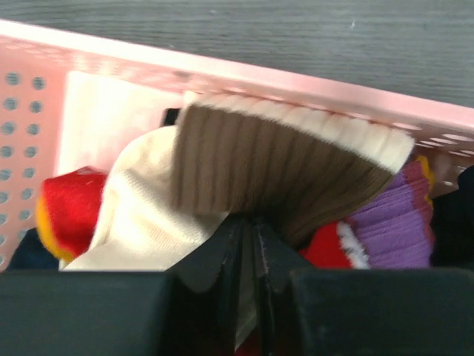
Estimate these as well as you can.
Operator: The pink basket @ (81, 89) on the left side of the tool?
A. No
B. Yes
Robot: B. Yes
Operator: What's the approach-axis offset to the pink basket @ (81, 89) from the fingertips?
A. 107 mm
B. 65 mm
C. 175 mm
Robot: A. 107 mm
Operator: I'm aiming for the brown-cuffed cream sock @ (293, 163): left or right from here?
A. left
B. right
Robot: B. right
